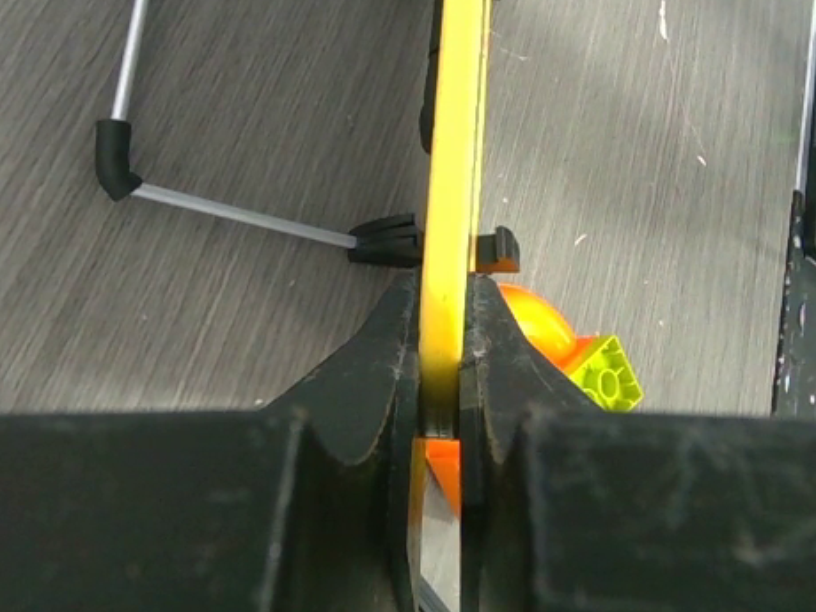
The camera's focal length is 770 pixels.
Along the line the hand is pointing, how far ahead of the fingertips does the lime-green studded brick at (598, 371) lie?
approximately 7.3 cm
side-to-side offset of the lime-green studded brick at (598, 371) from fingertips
right: 6.6 cm
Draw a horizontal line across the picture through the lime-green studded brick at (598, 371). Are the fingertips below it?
no
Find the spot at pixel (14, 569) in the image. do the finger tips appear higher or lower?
higher
